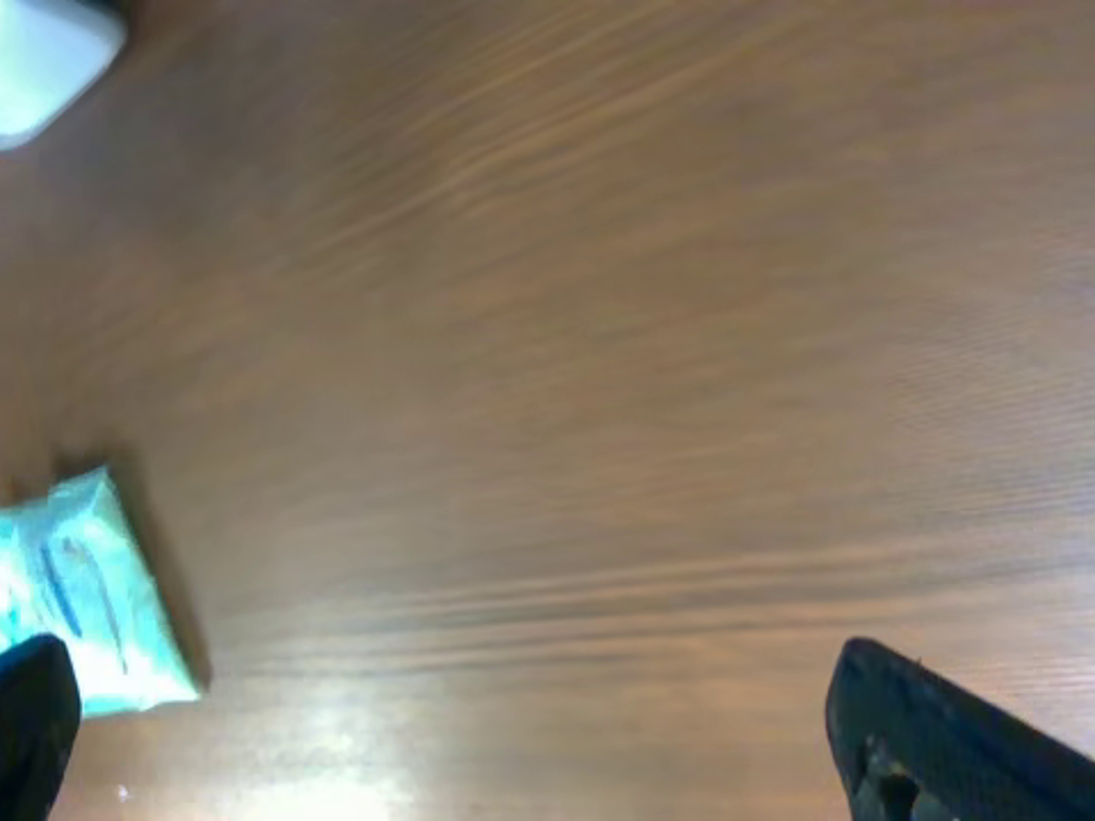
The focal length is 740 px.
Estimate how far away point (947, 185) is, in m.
0.197
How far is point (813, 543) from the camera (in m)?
0.236
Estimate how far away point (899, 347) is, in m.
0.211
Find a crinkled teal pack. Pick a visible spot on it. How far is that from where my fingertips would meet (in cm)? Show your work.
Where the fingertips would meet: at (441, 679), depth: about 9.5 cm
Crinkled teal pack: at (55, 580), depth: about 34.9 cm
Ahead = object depth - fingertip depth = 34.9 - 9.5 = 25.4 cm
Right of the fingertips: about -18.3 cm
Down from the fingertips: about 4.7 cm
Straight-line distance = sqrt(ahead^2 + right^2 + down^2) = sqrt(25.4^2 + (-18.3)^2 + 4.7^2) = 31.7 cm
